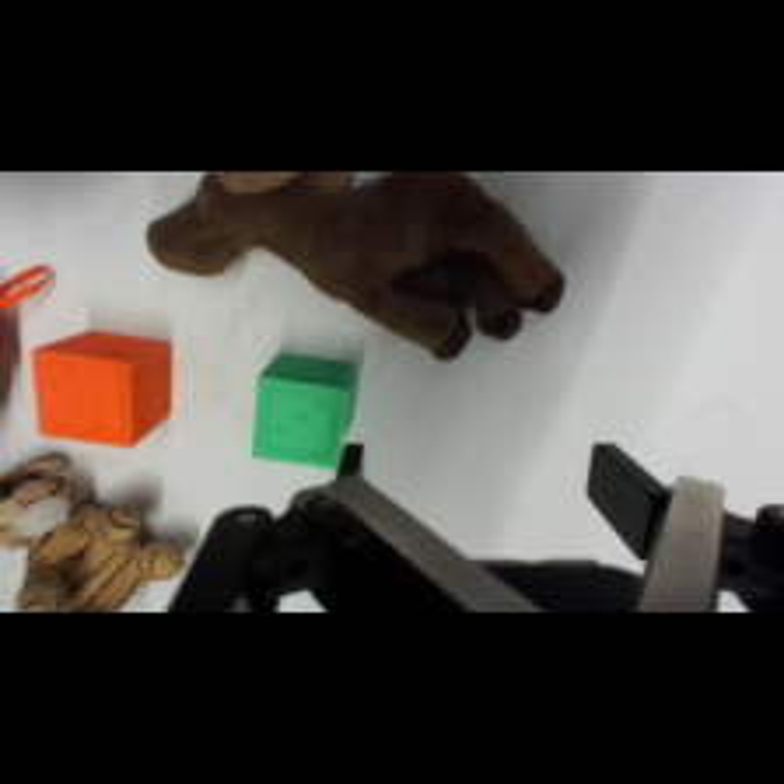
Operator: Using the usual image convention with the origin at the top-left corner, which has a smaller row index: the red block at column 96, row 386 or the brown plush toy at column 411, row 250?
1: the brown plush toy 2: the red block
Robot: 1
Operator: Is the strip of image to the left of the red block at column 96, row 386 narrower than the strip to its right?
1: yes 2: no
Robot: 1
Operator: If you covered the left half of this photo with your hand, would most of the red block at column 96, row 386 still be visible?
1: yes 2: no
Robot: 2
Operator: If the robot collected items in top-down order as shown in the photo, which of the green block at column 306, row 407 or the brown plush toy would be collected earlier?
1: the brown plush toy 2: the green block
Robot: 1
